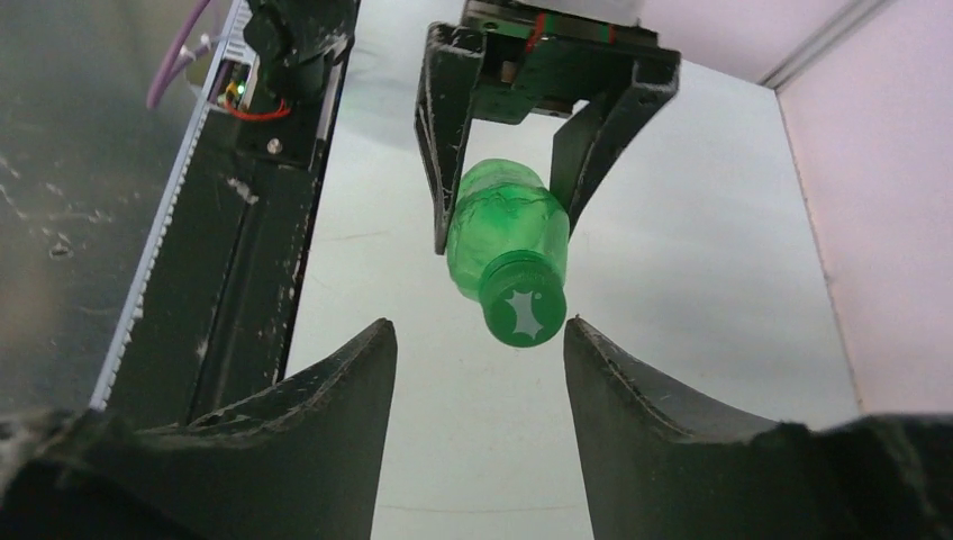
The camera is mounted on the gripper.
Can the hand, opened 10mm, get around the green cap? Answer in JSON. Answer: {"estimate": false}
Could you tell me how far apart the green bottle at (507, 236) and the green cap at (520, 289) really are (mm)? Answer in JSON. Answer: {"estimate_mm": 33}
Tell me the distance from the viewpoint to the green cap. (Unit: mm) Answer in JSON. Answer: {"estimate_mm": 170}
